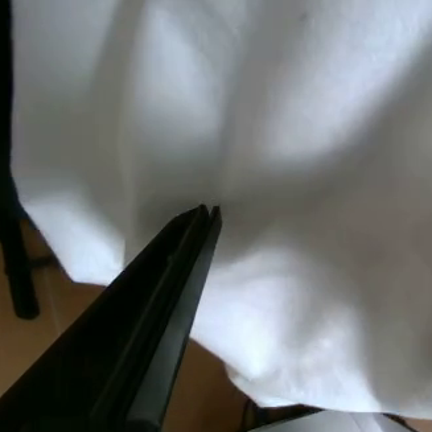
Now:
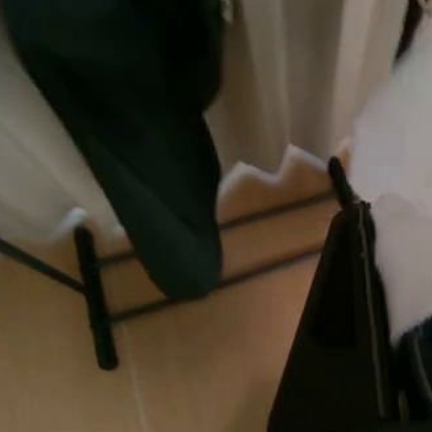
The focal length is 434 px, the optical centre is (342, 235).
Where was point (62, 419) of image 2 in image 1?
out of view
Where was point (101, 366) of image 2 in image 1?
[19, 316]
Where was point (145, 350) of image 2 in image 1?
[70, 299]
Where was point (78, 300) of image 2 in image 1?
out of view
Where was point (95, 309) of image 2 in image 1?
[11, 254]
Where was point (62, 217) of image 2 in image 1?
out of view
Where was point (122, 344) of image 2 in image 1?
[43, 291]
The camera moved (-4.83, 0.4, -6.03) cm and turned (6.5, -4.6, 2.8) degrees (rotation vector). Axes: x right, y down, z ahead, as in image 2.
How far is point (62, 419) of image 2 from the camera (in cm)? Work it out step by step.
Same point in image 1: out of view, so can't triangulate
Depth ≈ 102.7 cm
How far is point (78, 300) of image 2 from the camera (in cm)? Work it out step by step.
Same point in image 1: out of view, so can't triangulate
Depth ≈ 113.5 cm
